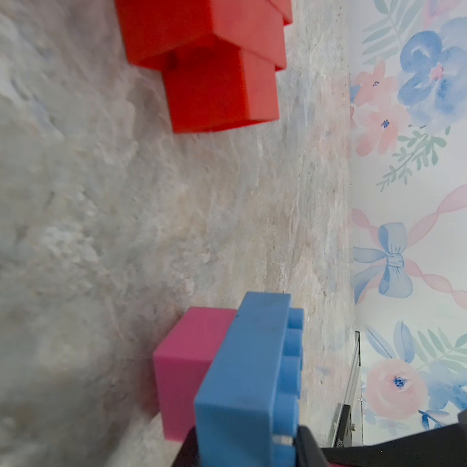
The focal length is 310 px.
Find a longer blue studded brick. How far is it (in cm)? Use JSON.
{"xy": [246, 392], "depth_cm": 7.4}
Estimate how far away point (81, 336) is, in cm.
8.2
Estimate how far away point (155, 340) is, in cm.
10.7
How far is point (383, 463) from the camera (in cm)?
15.4
